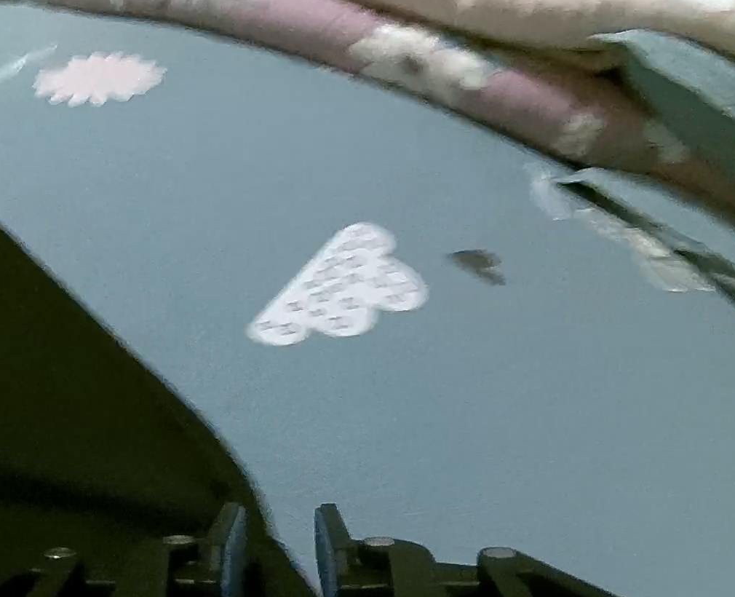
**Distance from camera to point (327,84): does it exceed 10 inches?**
Yep

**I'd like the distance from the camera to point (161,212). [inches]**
13.5 inches

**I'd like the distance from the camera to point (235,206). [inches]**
14.4 inches

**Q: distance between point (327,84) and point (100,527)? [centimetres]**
55.0 centimetres

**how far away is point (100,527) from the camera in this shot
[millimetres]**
174 millimetres

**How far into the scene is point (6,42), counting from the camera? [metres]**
0.591 metres

